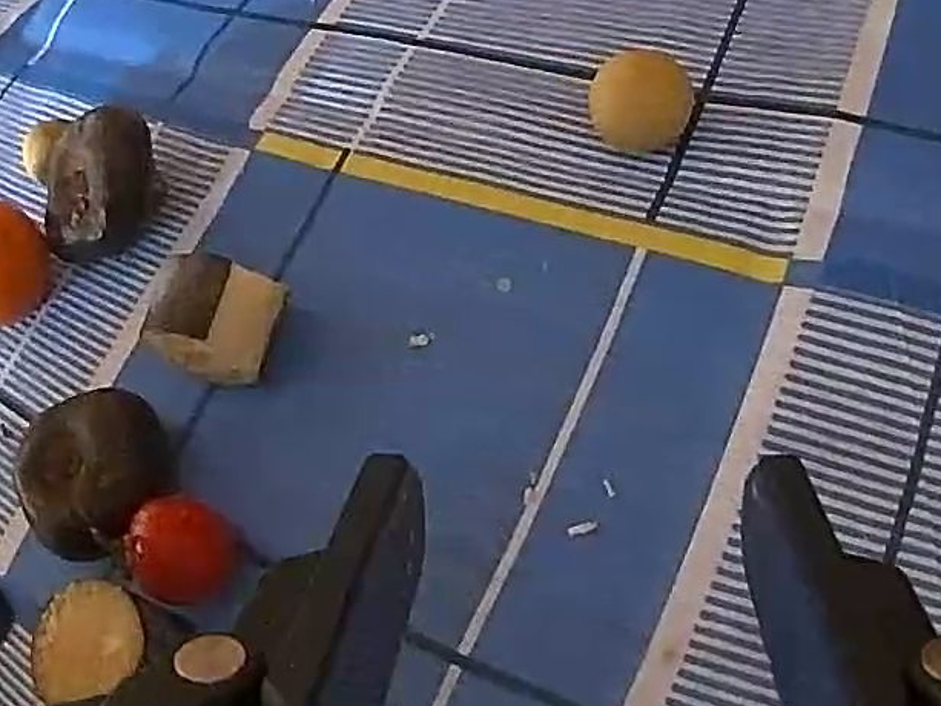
<question>Determine the physical width of the small pale fruit seen at x=639, y=100. Answer in cm.</question>
<answer>2.6 cm</answer>
<question>How far off is the red tomato from whoever took this picture, in cm?</question>
<answer>18.7 cm</answer>
<question>Report the depth value at the dark round fruit seen at x=92, y=459. Answer in cm.</question>
<answer>20.1 cm</answer>
<question>What depth does the camera see the small pale fruit seen at x=639, y=100 at, in cm?</question>
<answer>23.1 cm</answer>
